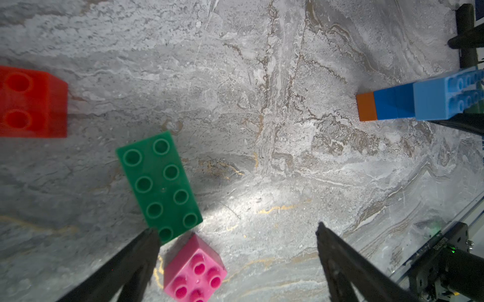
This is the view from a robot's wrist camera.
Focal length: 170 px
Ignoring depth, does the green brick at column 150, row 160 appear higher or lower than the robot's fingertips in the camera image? Higher.
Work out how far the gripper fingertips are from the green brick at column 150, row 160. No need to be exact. 67 millimeters.
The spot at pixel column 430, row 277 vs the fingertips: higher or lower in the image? Lower.
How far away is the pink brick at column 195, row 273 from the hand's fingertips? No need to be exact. 47 millimeters.
